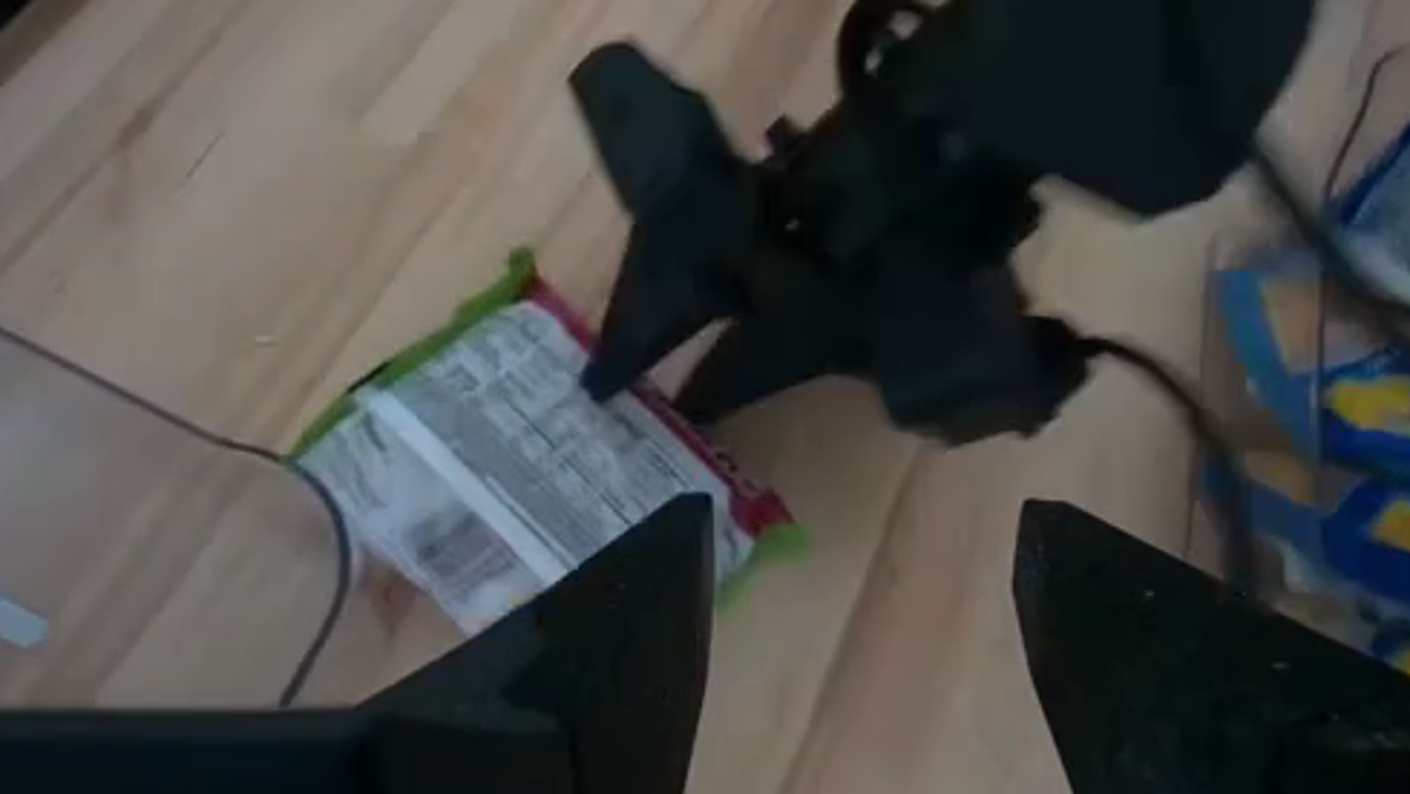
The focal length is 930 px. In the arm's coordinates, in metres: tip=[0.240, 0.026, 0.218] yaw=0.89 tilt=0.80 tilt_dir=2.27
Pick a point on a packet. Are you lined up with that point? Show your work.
Packet: pixel (487, 473)
Spot straight below the gripper: (699, 719)
Error right in the picture: about -0.071 m
Error up in the picture: about 0.064 m
Picture right, in the arm's axes = (cos(yaw), sin(yaw)) = (cos(0.89), sin(0.89)) = (0.629, 0.777)
Picture up, in the arm's axes = (-sin(yaw), cos(yaw)) = (-0.777, 0.629)
Move = error right * picture right + error up * picture up = -0.071 * (0.629, 0.777) + 0.064 * (-0.777, 0.629) = (-0.094, -0.015) m
Target = tip + move = (0.240, 0.026) + (-0.094, -0.015) = (0.146, 0.011) m
Length of the move = sqrt((-0.094)^2 + (-0.015)^2) = 0.095 m
Lined up (within 0.02 m)? 0.095 >= 0.02, so no
